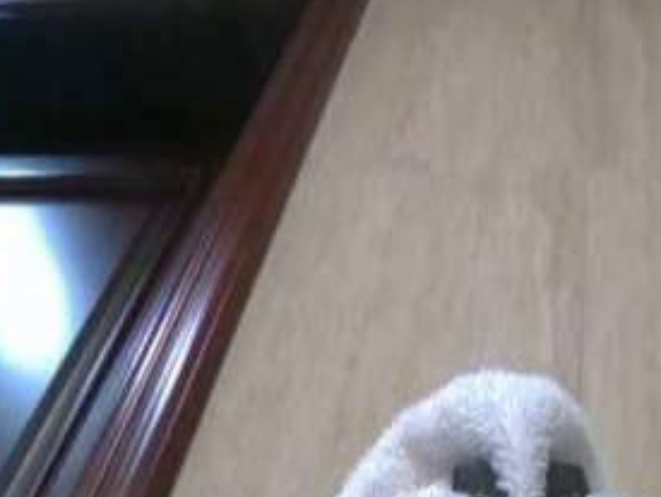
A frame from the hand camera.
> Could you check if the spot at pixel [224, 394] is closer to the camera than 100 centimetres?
yes
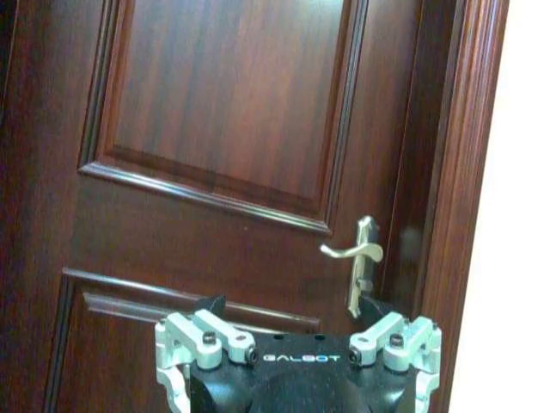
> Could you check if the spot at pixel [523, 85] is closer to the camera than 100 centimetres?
yes
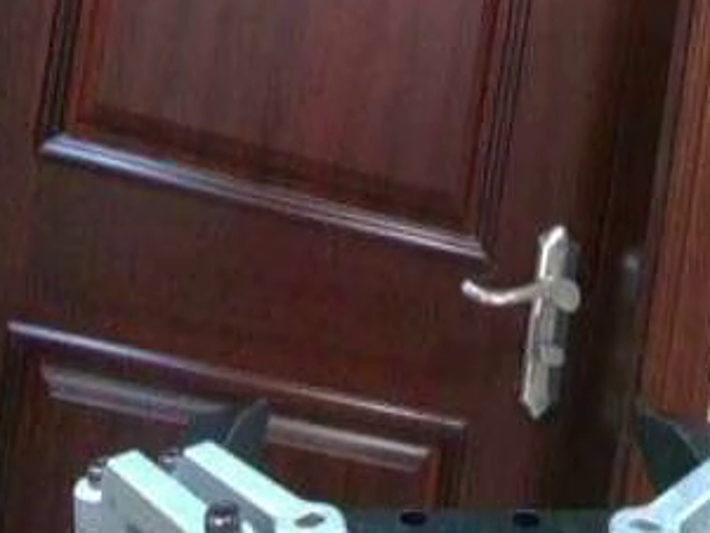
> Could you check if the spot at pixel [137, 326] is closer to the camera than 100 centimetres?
yes
